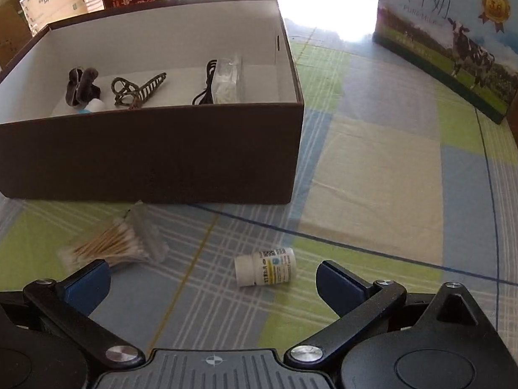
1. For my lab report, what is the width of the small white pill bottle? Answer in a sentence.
I'd say 2.8cm.
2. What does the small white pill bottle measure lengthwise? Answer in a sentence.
I make the small white pill bottle about 4.8cm.
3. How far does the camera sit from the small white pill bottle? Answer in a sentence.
It's 23.5cm away.
